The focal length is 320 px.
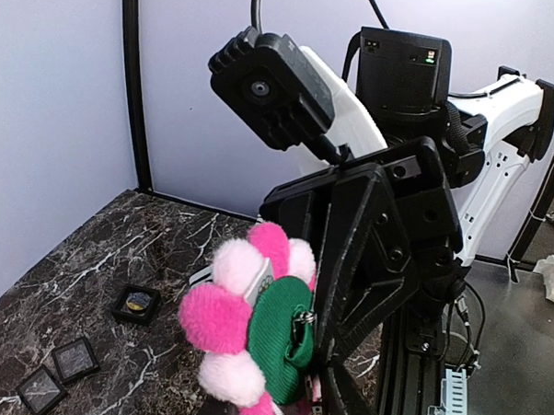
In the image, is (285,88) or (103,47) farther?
(103,47)

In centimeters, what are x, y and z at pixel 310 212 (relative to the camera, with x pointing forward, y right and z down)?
(14.2, 1.5, 0.2)

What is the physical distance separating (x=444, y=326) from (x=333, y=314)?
51.2 centimetres

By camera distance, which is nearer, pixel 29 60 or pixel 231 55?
pixel 231 55

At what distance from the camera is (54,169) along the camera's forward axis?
0.567 m

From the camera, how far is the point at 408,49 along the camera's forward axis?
0.168 meters

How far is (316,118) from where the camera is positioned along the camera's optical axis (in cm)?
12.9

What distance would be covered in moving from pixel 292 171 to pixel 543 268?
0.689 m

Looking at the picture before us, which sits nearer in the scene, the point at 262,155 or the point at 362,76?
the point at 362,76

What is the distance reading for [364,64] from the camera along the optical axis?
0.191 metres

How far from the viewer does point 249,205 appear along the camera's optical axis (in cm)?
79.7

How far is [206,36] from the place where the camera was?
61.0 cm

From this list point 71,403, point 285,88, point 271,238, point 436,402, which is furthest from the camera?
point 436,402

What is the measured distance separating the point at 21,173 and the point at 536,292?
45.62 inches

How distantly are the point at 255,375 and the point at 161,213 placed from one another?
0.713 m

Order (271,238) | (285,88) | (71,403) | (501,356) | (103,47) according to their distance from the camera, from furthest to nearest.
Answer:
(103,47), (501,356), (71,403), (285,88), (271,238)

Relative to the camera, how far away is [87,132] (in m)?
0.637

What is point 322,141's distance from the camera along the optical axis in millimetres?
148

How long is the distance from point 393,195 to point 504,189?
35.6 centimetres

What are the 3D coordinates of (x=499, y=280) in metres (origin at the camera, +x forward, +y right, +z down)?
(0.591, 0.512, 0.167)

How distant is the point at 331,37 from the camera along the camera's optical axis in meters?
0.533

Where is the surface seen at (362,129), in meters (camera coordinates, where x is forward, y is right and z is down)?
(0.154, 0.044, -0.040)
